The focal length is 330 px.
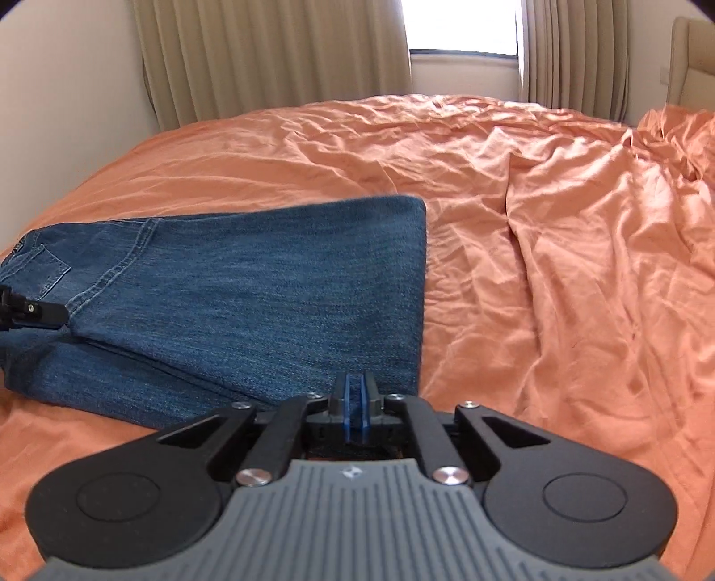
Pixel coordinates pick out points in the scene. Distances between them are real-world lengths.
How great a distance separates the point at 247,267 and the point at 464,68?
5.309ft

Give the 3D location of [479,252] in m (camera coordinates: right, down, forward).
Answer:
(0.097, -0.039, 0.248)

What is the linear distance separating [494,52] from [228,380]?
185.7 cm

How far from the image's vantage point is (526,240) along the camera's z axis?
0.793ft

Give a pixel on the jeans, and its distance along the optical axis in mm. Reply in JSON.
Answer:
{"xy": [250, 304], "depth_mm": 232}

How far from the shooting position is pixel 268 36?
1.114m

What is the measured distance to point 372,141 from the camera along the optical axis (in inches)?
19.67

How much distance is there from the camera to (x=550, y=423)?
0.447ft

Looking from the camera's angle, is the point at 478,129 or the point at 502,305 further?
the point at 478,129

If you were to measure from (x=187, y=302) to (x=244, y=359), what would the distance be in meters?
0.088

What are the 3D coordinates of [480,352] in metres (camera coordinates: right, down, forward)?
(0.071, 0.029, 0.179)

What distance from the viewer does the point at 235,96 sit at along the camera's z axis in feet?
4.430

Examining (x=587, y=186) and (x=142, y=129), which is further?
(x=142, y=129)

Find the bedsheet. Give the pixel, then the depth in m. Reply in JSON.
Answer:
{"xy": [558, 246], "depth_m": 0.247}

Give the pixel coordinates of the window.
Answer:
[460, 27]

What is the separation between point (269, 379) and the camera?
0.182 meters

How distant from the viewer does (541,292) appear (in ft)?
0.640

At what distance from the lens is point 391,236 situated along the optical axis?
26.4 centimetres

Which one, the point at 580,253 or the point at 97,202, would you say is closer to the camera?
the point at 580,253

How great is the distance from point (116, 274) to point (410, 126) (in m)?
0.536
